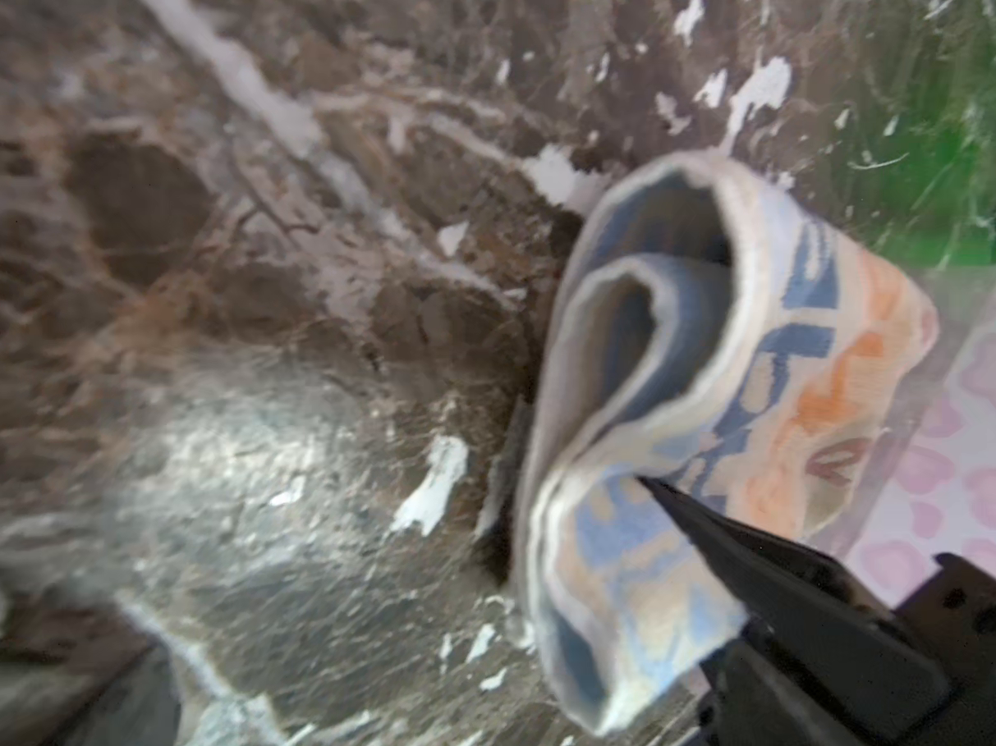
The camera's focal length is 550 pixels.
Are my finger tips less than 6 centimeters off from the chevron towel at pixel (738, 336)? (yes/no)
No.
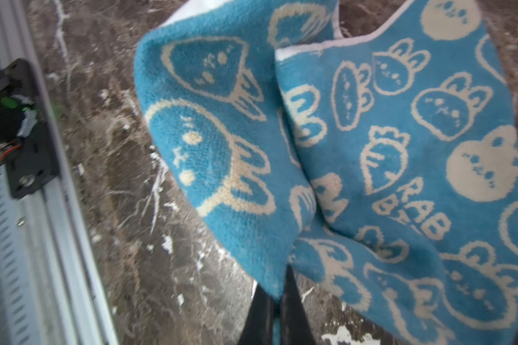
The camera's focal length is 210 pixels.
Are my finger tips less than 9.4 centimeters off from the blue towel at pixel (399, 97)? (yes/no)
No.
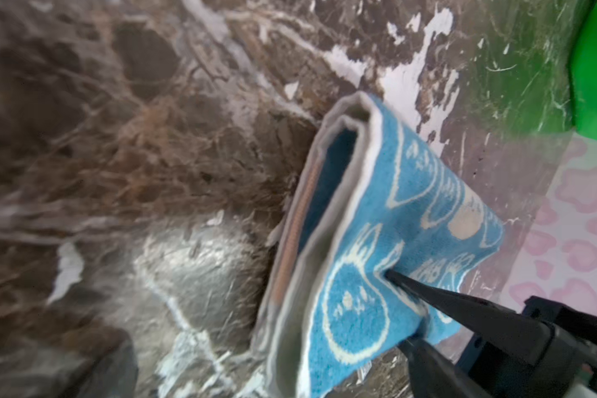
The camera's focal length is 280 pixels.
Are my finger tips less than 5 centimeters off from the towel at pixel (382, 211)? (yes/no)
No.
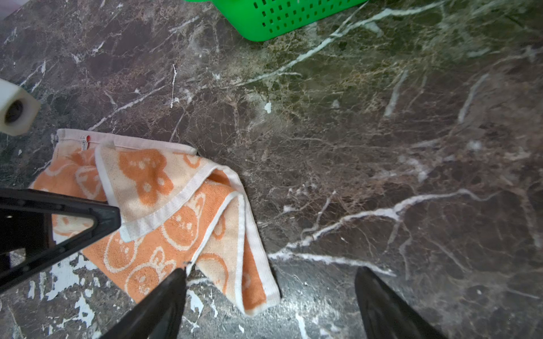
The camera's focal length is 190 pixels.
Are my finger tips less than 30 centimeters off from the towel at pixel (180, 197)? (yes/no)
Yes.
